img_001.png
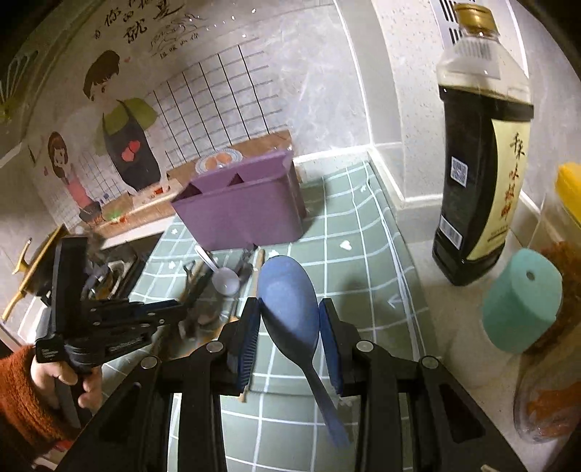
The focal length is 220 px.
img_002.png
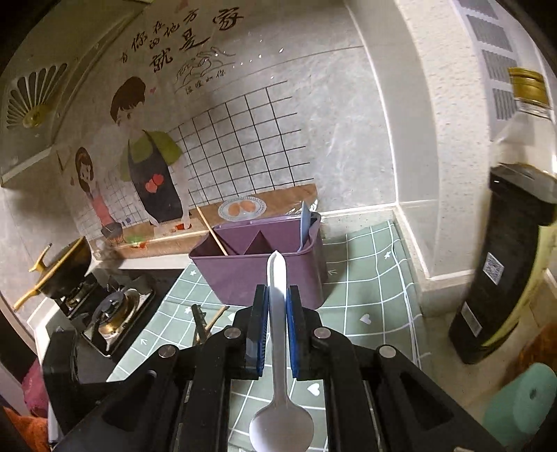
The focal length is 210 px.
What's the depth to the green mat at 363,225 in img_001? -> 11.4 inches
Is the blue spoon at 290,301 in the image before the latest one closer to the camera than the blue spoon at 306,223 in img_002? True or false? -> True
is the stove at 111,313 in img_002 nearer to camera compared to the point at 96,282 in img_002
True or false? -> True
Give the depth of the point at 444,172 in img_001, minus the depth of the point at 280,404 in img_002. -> 4.0 inches
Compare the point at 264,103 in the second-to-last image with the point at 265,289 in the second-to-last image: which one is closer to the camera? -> The point at 265,289 in the second-to-last image
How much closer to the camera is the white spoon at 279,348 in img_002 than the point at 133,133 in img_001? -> 10.7 inches
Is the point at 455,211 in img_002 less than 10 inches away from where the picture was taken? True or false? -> True
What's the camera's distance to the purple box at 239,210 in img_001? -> 11.2 inches
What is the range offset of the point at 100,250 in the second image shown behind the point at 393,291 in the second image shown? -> 21.5 inches
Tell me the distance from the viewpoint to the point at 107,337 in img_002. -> 12.3 inches
